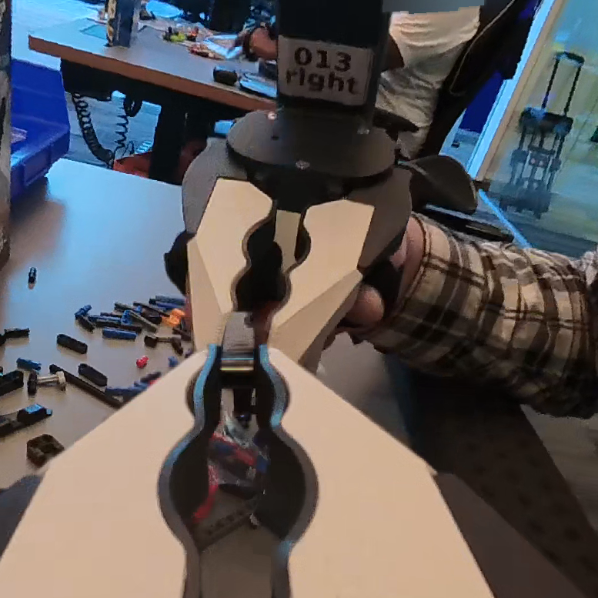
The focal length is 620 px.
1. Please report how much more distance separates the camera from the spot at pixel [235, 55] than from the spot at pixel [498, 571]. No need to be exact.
203 centimetres
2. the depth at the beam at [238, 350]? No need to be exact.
14 centimetres
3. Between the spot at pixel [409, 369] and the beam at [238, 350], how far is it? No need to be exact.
35 centimetres
